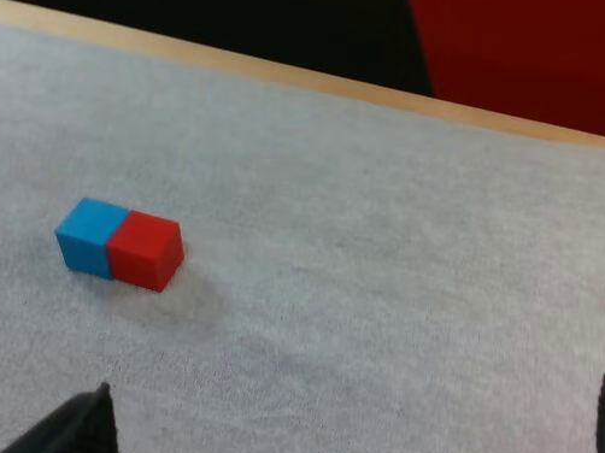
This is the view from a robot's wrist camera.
camera-to-spot at (524, 396) distance: 0.48 metres
the spot at (88, 239) → the spot at (580, 127) length: 0.71 metres
measured distance the spot at (524, 396) to the spot at (39, 382): 0.32 metres
depth reading for the spot at (17, 106): 0.69 metres
